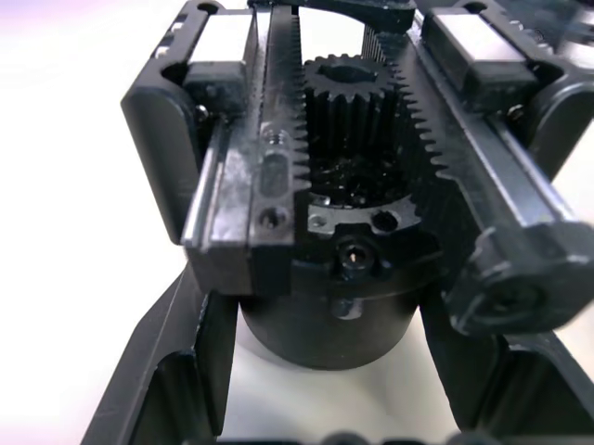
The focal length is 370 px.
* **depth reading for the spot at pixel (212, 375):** 7 cm
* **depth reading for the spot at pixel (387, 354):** 10 cm
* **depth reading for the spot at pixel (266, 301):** 7 cm
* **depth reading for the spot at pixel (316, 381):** 9 cm
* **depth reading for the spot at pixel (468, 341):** 7 cm
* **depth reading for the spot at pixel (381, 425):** 9 cm
